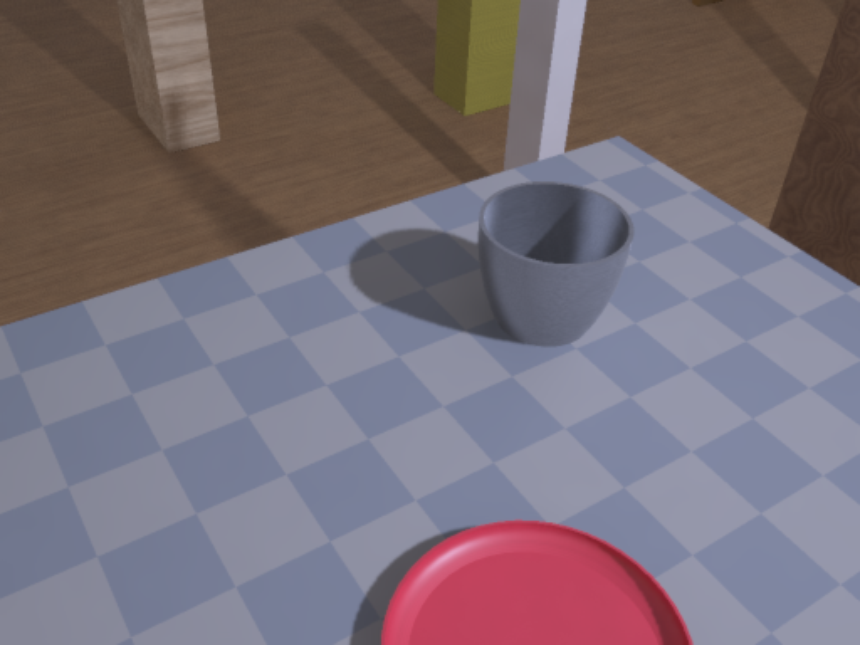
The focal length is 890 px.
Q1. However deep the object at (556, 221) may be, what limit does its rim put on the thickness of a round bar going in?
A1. approx. 8.9 cm

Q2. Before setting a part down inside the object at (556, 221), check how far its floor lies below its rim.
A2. approx. 6.6 cm

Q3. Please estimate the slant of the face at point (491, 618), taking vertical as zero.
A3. approx. 90°

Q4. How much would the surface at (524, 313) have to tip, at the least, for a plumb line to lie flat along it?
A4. approx. 13°

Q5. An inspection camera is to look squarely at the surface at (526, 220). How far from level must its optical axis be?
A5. approx. 7°

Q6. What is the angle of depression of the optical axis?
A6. approx. 40°

